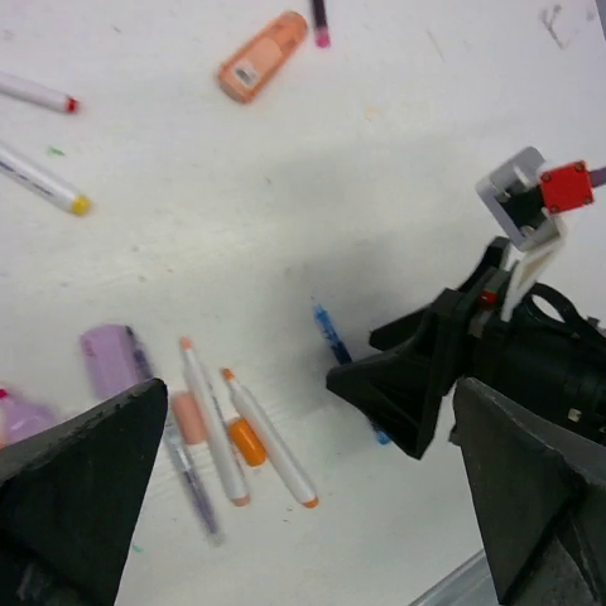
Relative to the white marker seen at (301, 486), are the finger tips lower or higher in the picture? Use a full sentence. In the picture, the finger tips appear higher than the white marker seen at (301, 486).
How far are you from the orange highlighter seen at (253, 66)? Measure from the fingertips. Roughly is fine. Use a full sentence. The gap from the gripper tips to the orange highlighter seen at (253, 66) is around 27 cm.
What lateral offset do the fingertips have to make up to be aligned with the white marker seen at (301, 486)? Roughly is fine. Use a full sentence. To line the gripper up with the white marker seen at (301, 486), it needs to move 2 cm to the left.
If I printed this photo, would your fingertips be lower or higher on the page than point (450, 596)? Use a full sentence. In the photo, the fingertips appear higher than point (450, 596).
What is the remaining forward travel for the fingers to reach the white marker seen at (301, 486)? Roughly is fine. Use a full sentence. The along-axis distance from the fingertips to the white marker seen at (301, 486) works out to 5 cm.
